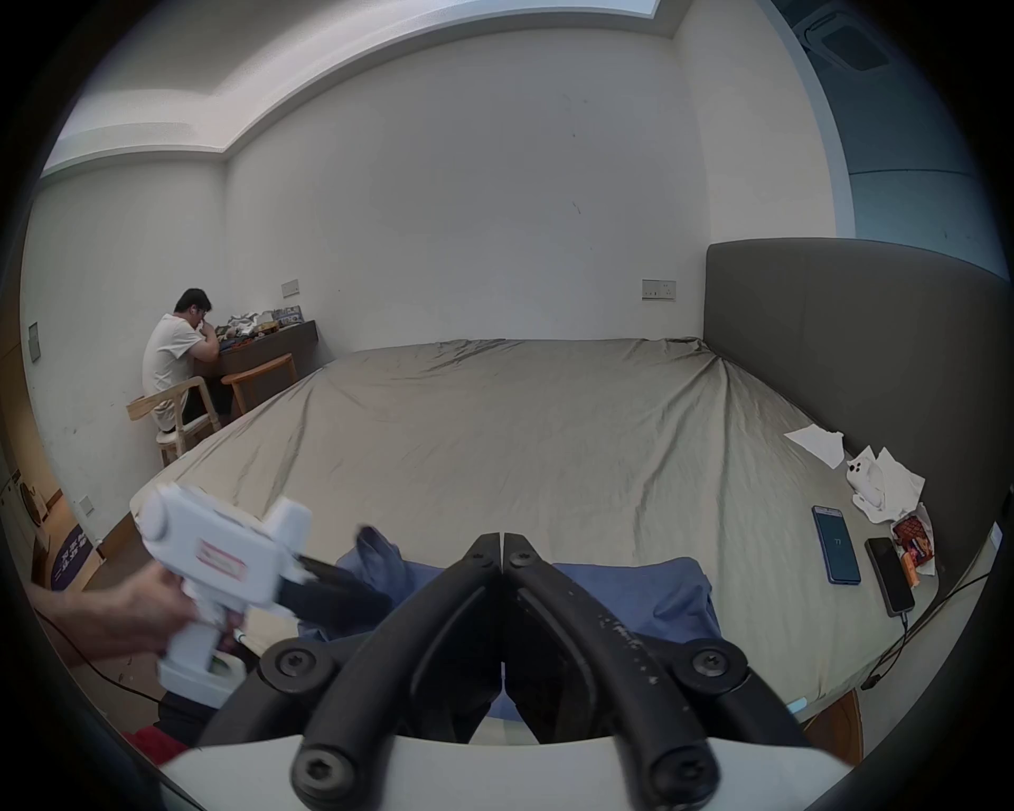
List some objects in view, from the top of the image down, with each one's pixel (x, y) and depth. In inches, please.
1. white wall socket: [659, 290], 50.2 in
2. brown wooden desk: [300, 340], 60.4 in
3. blue folded cloth: [670, 600], 9.0 in

